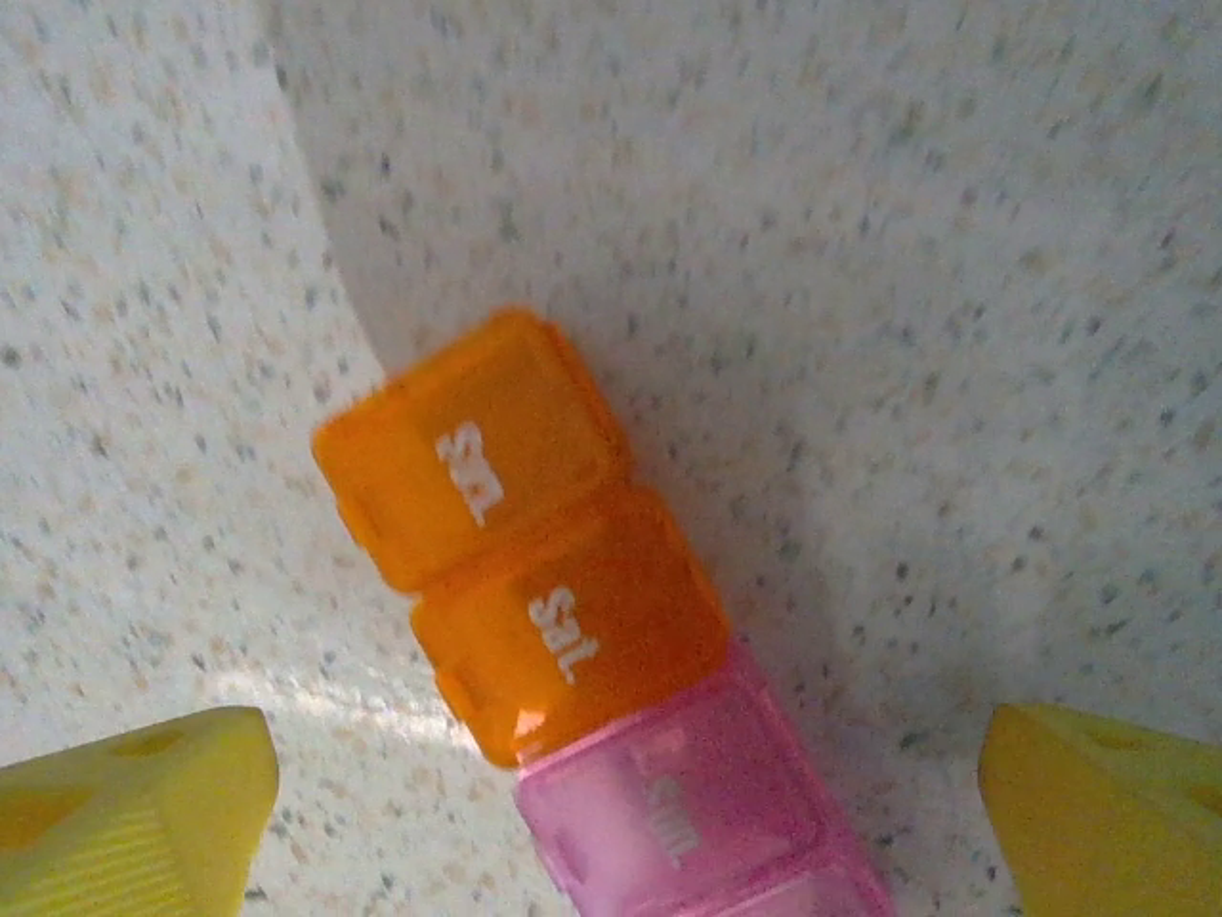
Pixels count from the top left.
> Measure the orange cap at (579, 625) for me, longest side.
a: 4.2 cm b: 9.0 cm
a
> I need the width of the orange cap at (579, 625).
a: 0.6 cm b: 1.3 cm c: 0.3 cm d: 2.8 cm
d
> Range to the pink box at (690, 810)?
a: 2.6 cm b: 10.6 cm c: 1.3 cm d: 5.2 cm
b
